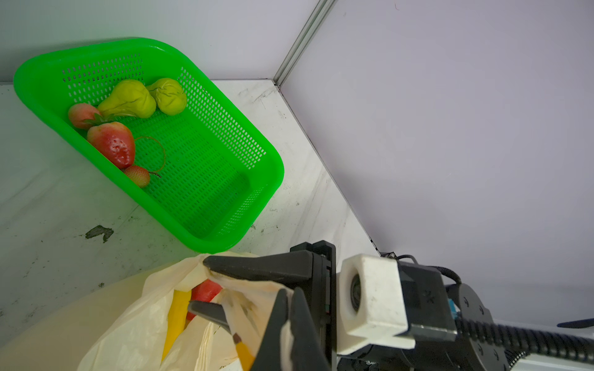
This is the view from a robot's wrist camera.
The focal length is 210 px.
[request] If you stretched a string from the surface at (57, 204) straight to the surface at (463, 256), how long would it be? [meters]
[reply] about 0.908 m
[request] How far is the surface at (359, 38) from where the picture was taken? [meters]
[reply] about 0.590 m
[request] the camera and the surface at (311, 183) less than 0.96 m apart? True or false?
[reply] true
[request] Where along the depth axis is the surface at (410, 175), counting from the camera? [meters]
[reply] about 0.619 m
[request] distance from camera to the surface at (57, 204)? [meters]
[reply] about 0.312 m
